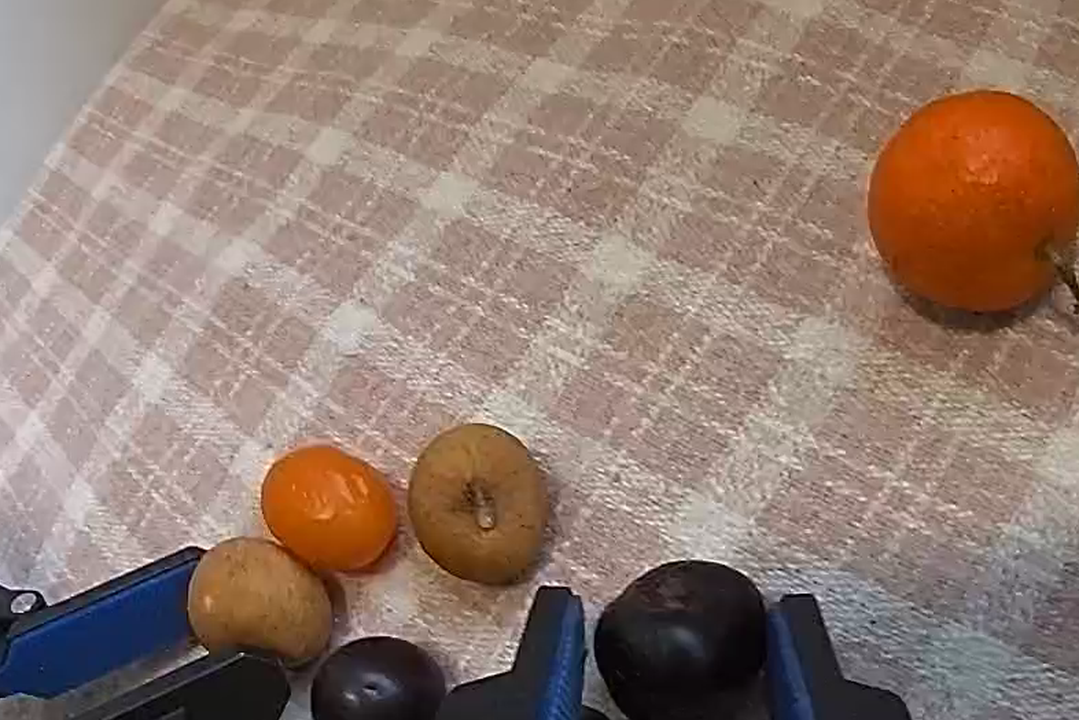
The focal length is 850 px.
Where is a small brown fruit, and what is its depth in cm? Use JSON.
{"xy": [479, 506], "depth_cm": 13.7}
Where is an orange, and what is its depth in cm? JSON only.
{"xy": [975, 202], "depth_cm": 12.0}
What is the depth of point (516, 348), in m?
0.167
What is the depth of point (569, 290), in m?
0.169
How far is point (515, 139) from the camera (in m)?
0.189
